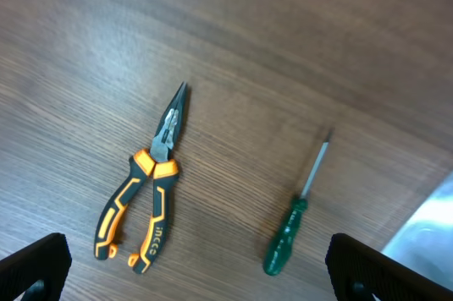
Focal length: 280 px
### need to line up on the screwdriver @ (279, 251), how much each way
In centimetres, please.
Right 6.8 centimetres; down 11.1 centimetres.

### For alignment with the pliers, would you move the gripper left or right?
Left.

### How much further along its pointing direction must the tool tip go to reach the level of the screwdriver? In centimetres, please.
Around 10.3 centimetres.

